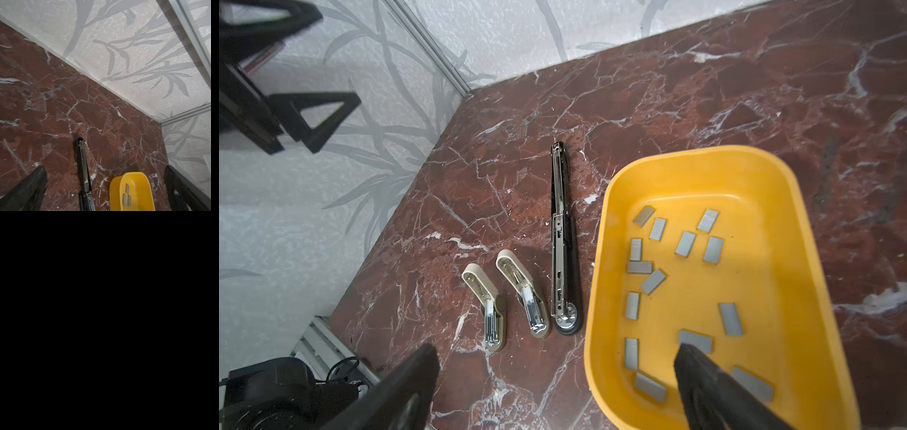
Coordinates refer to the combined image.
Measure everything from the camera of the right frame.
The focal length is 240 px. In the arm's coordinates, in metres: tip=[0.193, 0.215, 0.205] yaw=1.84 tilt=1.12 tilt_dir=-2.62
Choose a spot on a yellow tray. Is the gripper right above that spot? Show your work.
Yellow tray: at (594, 283)
Spot straight below the gripper: (642, 375)
Error right in the image ≈ -0.021 m
Error up in the image ≈ 0.070 m
Image right, in the arm's axes = (cos(yaw), sin(yaw)) = (cos(1.84), sin(1.84)) = (-0.266, 0.964)
Image up, in the arm's axes = (-sin(yaw), cos(yaw)) = (-0.964, -0.266)
Move = error right × image right + error up × image up = -0.021 × (-0.266, 0.964) + 0.070 × (-0.964, -0.266) = (-0.062, -0.039) m
New position = tip + move = (0.193, 0.215) + (-0.062, -0.039) = (0.131, 0.176) m
Length of the move = √((-0.062)² + (-0.039)²) = 0.073 m
Lined up (within 0.02 m)? 0.073 ≥ 0.02, so no
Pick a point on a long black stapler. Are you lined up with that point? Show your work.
Long black stapler: at (563, 245)
Spot straight below the gripper: (642, 375)
Error right in the image ≈ -0.070 m
Error up in the image ≈ 0.138 m
Image right, in the arm's axes = (cos(yaw), sin(yaw)) = (cos(1.84), sin(1.84)) = (-0.266, 0.964)
Image up, in the arm's axes = (-sin(yaw), cos(yaw)) = (-0.964, -0.266)
Move = error right × image right + error up × image up = -0.070 × (-0.266, 0.964) + 0.138 × (-0.964, -0.266) = (-0.114, -0.104) m
New position = tip + move = (0.193, 0.215) + (-0.114, -0.104) = (0.079, 0.111) m
Length of the move = √((-0.114)² + (-0.104)²) = 0.154 m
Lined up (within 0.02 m)? 0.154 ≥ 0.02, so no
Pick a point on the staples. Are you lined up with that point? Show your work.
Staples: at (685, 243)
Spot straight below the gripper: (642, 375)
Error right in the image ≈ 0.069 m
Error up in the image ≈ 0.116 m
Image right, in the arm's axes = (cos(yaw), sin(yaw)) = (cos(1.84), sin(1.84)) = (-0.266, 0.964)
Image up, in the arm's axes = (-sin(yaw), cos(yaw)) = (-0.964, -0.266)
Move = error right × image right + error up × image up = 0.069 × (-0.266, 0.964) + 0.116 × (-0.964, -0.266) = (-0.130, 0.036) m
New position = tip + move = (0.193, 0.215) + (-0.130, 0.036) = (0.063, 0.251) m
Length of the move = √((-0.130)² + 0.036²) = 0.135 m
Lined up (within 0.02 m)? 0.135 ≥ 0.02, so no
